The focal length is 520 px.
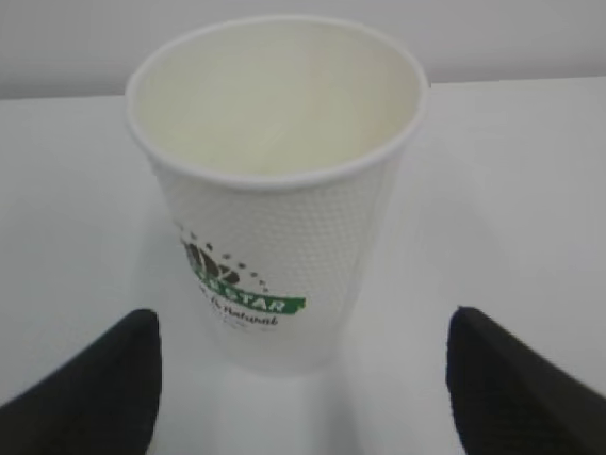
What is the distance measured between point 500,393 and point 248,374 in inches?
5.44

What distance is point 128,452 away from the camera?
0.094m

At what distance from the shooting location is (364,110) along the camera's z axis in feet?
0.592

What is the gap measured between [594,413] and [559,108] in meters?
0.328

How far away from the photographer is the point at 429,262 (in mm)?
257

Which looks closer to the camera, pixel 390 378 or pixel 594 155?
pixel 390 378

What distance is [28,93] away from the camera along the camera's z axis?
37.2 cm

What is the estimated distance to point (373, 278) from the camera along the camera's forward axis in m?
0.249

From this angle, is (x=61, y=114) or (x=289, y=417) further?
(x=61, y=114)

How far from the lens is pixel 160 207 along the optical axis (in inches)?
11.10

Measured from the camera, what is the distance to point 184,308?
0.771ft

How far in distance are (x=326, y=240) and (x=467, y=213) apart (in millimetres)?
158

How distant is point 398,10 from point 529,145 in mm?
125

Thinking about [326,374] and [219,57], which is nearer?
[219,57]

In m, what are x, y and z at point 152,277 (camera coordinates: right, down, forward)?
(-0.071, 0.024, 0.247)

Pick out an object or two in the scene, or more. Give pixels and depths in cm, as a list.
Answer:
- paper cup (274,184): 12.2 cm

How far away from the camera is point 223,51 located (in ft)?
0.577

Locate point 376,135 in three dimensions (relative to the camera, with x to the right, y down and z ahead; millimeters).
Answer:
(24, -31, 174)
